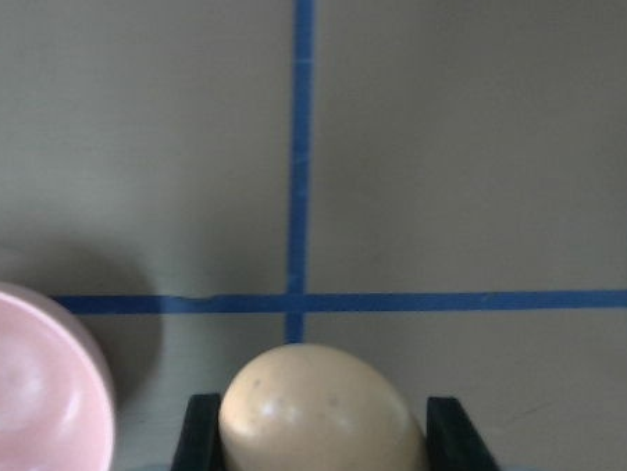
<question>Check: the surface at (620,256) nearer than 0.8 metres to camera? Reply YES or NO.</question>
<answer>YES.</answer>
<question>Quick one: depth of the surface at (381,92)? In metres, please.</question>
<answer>0.305 metres.</answer>
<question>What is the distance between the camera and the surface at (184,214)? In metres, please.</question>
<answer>0.311 metres.</answer>
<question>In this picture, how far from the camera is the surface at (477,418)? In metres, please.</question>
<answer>0.352 metres.</answer>
